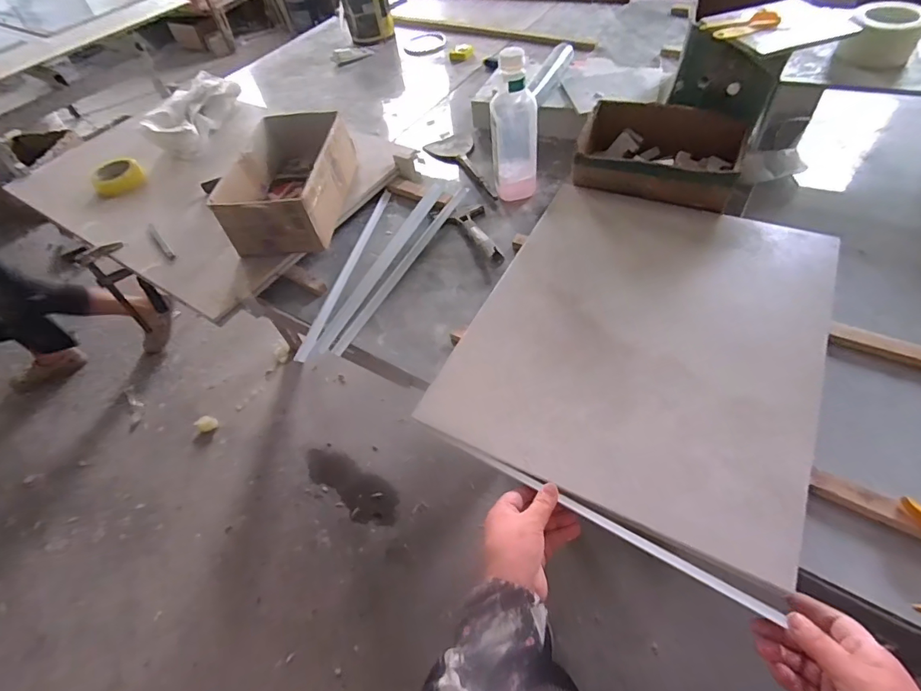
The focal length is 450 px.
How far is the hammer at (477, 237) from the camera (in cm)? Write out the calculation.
Opposite edges: (472, 205), (495, 263)
Physical span across the view: about 11.4 cm
Span in the image = sqrt((495 - 472)^2 + (263 - 205)^2) = 62 px
Depth = focal length * physical span / span in the image = 450 * 11.4 / 62 = 82.7 cm
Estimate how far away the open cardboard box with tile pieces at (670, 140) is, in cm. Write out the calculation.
Opposite edges: (577, 143), (739, 173)
Physical span across the view: about 29.2 cm
Span in the image = sqrt((739 - 577)^2 + (173 - 143)^2) = 165 px
Depth = focal length * physical span / span in the image = 450 * 29.2 / 165 = 79.6 cm
